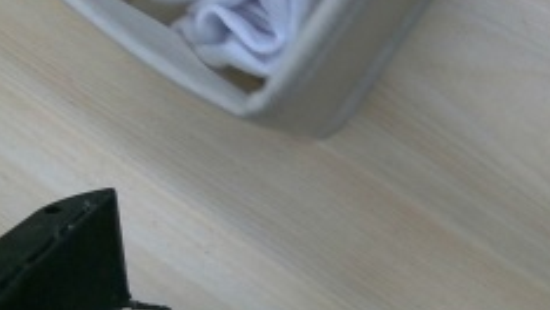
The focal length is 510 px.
### how far away is point (306, 174) from point (83, 127)
A. 0.07 m B. 0.10 m
B. 0.10 m

### Which is farther away in this picture, point (351, 31) or point (306, 174)?
A. point (306, 174) B. point (351, 31)
A. point (306, 174)

### Give the depth of point (276, 282) relative to the camera.
A. 0.22 m B. 0.97 m C. 0.46 m
A. 0.22 m

### Given point (306, 3) and point (483, 285), return the one farther from the camera.
A. point (306, 3) B. point (483, 285)
B. point (483, 285)

